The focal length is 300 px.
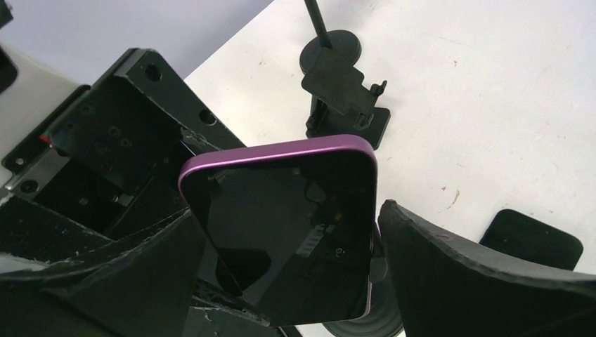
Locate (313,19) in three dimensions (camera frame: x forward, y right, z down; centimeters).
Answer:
(49.4, 2.5, -24.9)

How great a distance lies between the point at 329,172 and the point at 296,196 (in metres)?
0.016

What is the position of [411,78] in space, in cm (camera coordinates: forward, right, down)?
(45.7, 17.1, -14.0)

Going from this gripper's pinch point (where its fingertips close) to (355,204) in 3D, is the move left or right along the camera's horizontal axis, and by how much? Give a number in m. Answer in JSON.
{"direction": "right", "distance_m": 0.025}

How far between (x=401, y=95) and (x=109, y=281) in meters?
0.451

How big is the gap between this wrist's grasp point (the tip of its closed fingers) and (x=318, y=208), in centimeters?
2.8

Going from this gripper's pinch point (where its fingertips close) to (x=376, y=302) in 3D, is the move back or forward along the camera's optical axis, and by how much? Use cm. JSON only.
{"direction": "forward", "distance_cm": 16.5}

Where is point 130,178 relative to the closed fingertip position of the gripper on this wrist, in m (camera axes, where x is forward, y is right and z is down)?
(0.008, -0.086, -0.014)

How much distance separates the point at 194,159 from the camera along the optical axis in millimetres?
119

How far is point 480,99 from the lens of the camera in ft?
1.301

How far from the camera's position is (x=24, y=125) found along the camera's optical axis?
12.8 cm

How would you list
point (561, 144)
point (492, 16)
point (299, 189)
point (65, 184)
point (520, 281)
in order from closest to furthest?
1. point (520, 281)
2. point (299, 189)
3. point (65, 184)
4. point (561, 144)
5. point (492, 16)

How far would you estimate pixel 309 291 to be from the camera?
152 millimetres

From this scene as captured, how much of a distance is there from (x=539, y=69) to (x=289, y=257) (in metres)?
0.437

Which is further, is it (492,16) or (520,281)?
(492,16)

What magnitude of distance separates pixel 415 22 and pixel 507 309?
55.3cm

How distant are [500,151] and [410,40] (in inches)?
9.74

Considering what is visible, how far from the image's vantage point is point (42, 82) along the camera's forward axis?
13.0 centimetres

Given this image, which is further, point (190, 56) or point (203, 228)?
point (190, 56)

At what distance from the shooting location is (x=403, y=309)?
123 mm

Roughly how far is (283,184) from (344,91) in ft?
0.946

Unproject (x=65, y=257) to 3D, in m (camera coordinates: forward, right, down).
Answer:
(0.122, -0.095, 0.035)

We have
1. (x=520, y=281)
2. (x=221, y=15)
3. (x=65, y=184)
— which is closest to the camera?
(x=520, y=281)

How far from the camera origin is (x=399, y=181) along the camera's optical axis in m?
0.380

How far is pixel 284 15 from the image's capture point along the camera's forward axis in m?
0.685

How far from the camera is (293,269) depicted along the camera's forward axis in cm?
14.2

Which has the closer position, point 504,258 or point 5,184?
point 504,258
